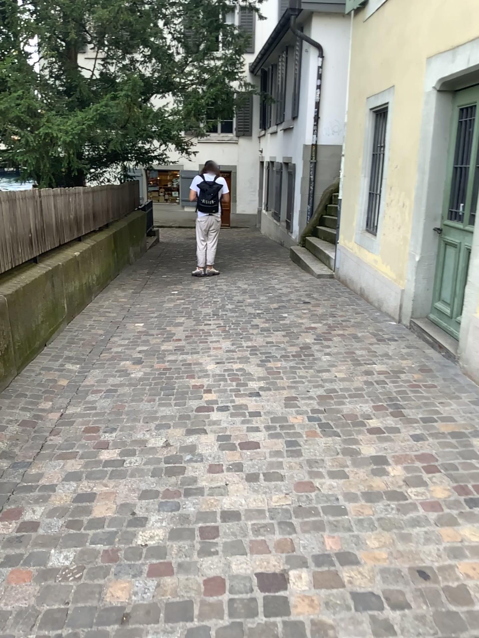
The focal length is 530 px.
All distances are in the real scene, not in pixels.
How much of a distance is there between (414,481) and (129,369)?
2.38m

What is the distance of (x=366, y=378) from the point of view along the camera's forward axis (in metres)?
3.74

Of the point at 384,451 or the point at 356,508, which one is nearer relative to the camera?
the point at 356,508

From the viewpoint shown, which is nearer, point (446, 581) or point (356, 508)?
point (446, 581)

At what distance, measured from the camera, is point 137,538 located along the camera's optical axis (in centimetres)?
212

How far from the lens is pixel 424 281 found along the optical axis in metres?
4.78

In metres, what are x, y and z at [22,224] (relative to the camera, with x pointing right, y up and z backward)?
(-1.80, 0.73, -4.42)

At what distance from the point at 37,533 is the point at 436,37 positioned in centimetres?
450

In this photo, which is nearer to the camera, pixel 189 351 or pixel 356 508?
pixel 356 508

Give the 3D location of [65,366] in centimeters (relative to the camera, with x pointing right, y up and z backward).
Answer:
(-137, -43, -416)

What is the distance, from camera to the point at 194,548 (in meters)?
2.04

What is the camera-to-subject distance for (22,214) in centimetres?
441

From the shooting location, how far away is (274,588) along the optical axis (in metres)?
1.83

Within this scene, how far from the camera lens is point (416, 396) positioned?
3.42m

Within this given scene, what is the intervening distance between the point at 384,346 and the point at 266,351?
980 millimetres

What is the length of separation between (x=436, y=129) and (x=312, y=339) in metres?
2.08

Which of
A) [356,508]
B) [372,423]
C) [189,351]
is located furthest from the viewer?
[189,351]

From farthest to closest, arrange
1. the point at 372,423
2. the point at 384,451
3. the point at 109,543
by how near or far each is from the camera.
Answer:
1. the point at 372,423
2. the point at 384,451
3. the point at 109,543

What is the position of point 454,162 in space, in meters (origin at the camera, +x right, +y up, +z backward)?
(1.81, 1.26, -4.44)

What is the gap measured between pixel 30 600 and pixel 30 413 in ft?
5.50

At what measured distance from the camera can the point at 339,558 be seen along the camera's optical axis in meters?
1.97

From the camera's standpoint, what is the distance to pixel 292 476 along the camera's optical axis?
2.54 m

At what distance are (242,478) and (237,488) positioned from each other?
9cm
